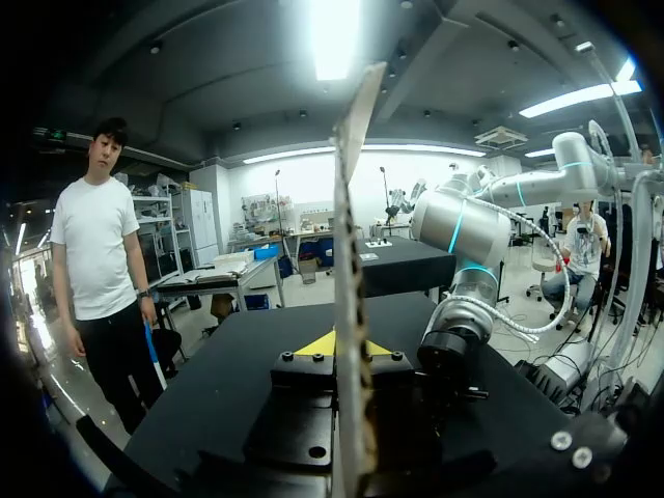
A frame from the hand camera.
the spot at pixel 265,131–the spot at pixel 418,103 distance (feet)	10.7
depth diff the spot at pixel 265,131 - the spot at pixel 165,192 (feet)	4.7
nearer item, the spot at pixel 418,103 vs the spot at pixel 436,128	spot at pixel 418,103
